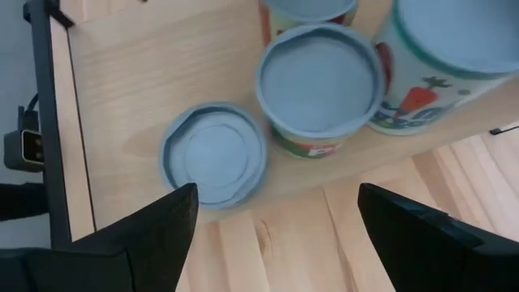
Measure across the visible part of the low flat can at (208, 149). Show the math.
Real size ≈ 6.3 cm
Edge pixels: (170, 125), (259, 181)
Size in pixels = √((259 - 170)² + (181 - 125)²) = 105 px
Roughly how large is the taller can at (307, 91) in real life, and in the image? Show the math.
Real size ≈ 6.4 cm
Edge pixels: (270, 122), (368, 42)
Size in pixels = √((368 - 270)² + (122 - 42)²) = 127 px
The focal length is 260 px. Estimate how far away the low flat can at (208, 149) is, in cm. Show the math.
Depth = focal length × real size / size in pixels = 260 × 6.3 / 105 = 15.6 cm
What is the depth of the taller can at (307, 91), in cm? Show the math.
Depth = focal length × real size / size in pixels = 260 × 6.4 / 127 = 13.1 cm
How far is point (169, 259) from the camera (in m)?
0.080
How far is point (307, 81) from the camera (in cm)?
13.9
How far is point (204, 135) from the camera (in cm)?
16.4
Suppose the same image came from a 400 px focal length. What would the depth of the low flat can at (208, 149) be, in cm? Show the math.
Depth = focal length × real size / size in pixels = 400 × 6.3 / 105 = 24.0 cm
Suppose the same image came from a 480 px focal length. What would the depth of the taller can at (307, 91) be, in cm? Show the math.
Depth = focal length × real size / size in pixels = 480 × 6.4 / 127 = 24.2 cm
